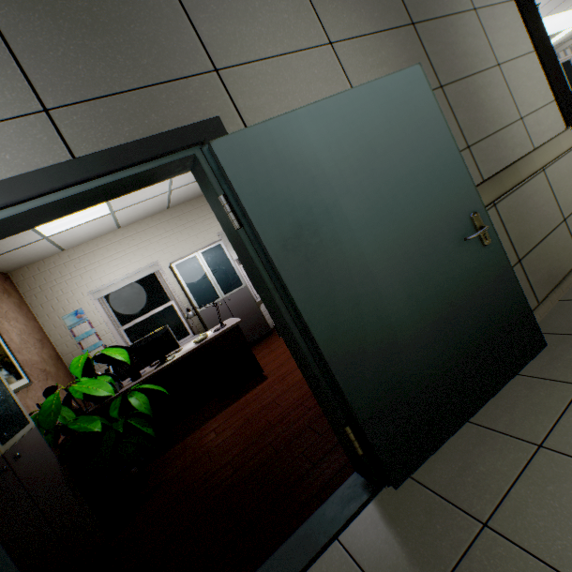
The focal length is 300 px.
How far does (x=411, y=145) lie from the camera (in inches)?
70.1

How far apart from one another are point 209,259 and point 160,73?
455 centimetres

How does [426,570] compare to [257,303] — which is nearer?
[426,570]

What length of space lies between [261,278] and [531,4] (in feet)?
12.3

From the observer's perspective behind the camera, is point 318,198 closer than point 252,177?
No

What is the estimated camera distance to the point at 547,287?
251 cm

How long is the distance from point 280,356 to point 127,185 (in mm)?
3679

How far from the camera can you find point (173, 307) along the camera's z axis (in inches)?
243

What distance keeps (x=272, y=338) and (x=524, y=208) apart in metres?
4.47

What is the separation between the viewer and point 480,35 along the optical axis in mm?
2486

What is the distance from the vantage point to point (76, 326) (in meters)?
5.36

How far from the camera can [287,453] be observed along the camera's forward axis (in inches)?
95.0

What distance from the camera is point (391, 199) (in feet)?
5.63

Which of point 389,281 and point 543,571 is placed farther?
point 389,281

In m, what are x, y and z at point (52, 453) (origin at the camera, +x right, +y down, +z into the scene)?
(-1.81, 1.30, 2.32)

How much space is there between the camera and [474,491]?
1.45 metres

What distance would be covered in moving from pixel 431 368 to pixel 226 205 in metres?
1.45

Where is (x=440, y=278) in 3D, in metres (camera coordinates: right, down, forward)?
(0.92, -0.05, 1.80)

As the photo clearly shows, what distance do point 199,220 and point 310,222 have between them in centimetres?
535

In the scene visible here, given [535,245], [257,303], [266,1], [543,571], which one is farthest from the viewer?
[257,303]

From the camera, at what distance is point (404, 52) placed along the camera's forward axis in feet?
6.94

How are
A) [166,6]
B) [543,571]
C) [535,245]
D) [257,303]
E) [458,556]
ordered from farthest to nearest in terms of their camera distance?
[257,303]
[535,245]
[166,6]
[458,556]
[543,571]

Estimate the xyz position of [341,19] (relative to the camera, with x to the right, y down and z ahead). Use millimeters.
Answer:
(358, -1716, 1918)
